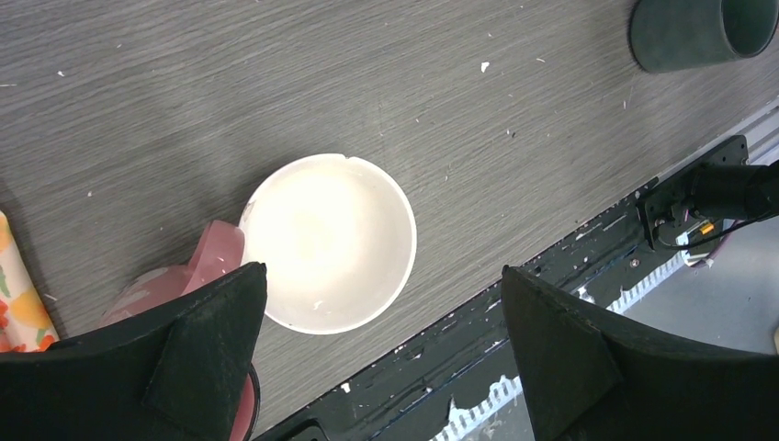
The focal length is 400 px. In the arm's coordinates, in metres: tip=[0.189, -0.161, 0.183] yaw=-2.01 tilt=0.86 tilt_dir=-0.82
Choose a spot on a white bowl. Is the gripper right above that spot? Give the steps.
White bowl: pixel (328, 227)
Going straight down, the gripper lands at: (300, 229)
Offset right in the image ≈ 0.021 m
Offset up in the image ≈ 0.001 m
Image right, in the arm's axes = (cos(yaw), sin(yaw)) = (cos(-2.01), sin(-2.01)) = (-0.425, -0.905)
Image up, in the arm's axes = (-sin(yaw), cos(yaw)) = (0.905, -0.425)
Move = offset right × image right + offset up × image up = 0.021 × (-0.425, -0.905) + 0.001 × (0.905, -0.425) = (-0.008, -0.019) m
Target = tip + move = (0.189, -0.161) + (-0.008, -0.019) = (0.181, -0.180) m
Distance to move = √((-0.008)² + (-0.019)²) = 0.021 m
Lined up (within 0.02 m)? 0.021 ≥ 0.02, so no
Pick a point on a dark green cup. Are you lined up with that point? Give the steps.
Dark green cup: pixel (688, 32)
Going straight down, the gripper lands at: (300, 229)
Offset right in the image ≈ 0.343 m
Offset up in the image ≈ 0.171 m
Image right, in the arm's axes = (cos(yaw), sin(yaw)) = (cos(-2.01), sin(-2.01)) = (-0.425, -0.905)
Image up, in the arm's axes = (-sin(yaw), cos(yaw)) = (0.905, -0.425)
Move = offset right × image right + offset up × image up = 0.343 × (-0.425, -0.905) + 0.171 × (0.905, -0.425) = (0.009, -0.383) m
Target = tip + move = (0.189, -0.161) + (0.009, -0.383) = (0.198, -0.544) m
Distance to move = √(0.009² + (-0.383)²) = 0.383 m
Lined up (within 0.02 m)? 0.383 ≥ 0.02, so no
